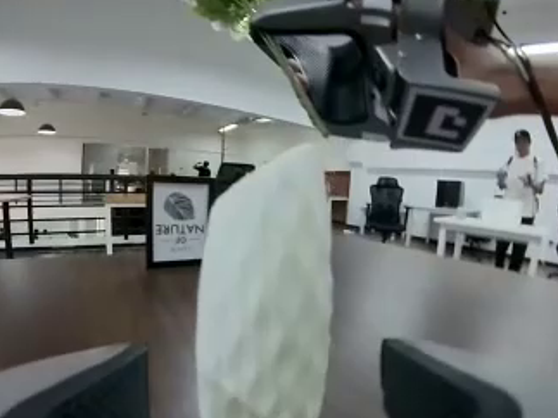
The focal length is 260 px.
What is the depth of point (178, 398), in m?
0.192
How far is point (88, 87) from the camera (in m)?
2.650
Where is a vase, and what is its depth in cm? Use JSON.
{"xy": [265, 287], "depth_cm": 11.9}
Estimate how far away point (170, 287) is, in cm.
44.0
